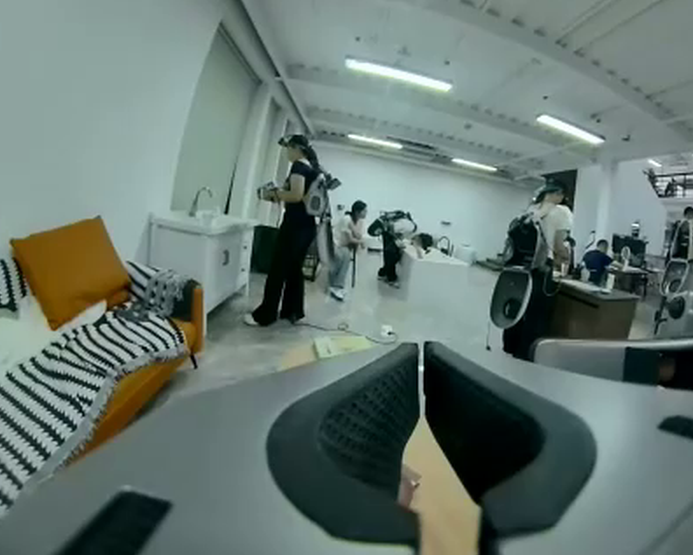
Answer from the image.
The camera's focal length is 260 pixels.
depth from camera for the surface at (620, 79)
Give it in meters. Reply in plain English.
Judging by eye, the surface at (620, 79) is 1.29 m from the camera.
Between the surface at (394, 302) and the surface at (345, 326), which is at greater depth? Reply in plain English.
Between the surface at (345, 326) and the surface at (394, 302), the one that lies farther from the camera is the surface at (394, 302).
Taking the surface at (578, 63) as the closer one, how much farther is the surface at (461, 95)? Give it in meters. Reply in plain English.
The extra depth of the surface at (461, 95) over the surface at (578, 63) is 1.60 m.
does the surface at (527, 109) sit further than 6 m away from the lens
no
